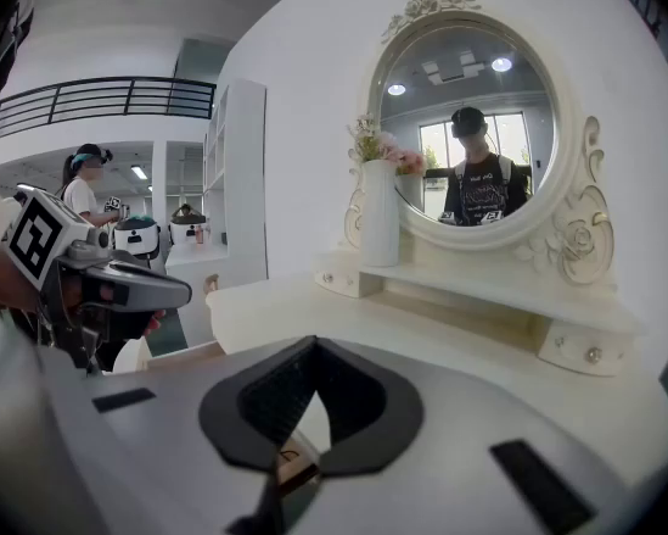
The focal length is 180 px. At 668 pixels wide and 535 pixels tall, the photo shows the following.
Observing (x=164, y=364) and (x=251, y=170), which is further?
(x=251, y=170)

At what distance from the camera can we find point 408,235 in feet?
1.446

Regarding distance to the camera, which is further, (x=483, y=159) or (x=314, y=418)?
(x=483, y=159)

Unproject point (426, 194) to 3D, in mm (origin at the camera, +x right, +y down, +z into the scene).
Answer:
(229, -175, 406)

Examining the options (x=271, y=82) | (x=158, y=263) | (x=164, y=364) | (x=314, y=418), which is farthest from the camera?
(x=158, y=263)

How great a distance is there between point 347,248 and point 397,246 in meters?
0.209

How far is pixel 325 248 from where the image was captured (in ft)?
2.288

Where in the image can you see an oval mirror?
(476, 140)

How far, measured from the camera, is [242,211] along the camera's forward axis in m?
0.987

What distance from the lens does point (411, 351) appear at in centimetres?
27.4

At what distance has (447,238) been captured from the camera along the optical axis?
1.213 ft

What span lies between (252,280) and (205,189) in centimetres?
106.7

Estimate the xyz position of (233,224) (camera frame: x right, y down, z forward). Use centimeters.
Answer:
(-59.1, -24.3, 96.7)

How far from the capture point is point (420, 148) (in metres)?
0.388

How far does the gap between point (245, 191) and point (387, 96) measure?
900 mm

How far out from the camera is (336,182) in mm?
588

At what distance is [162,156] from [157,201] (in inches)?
28.29

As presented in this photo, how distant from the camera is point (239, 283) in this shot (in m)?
1.067
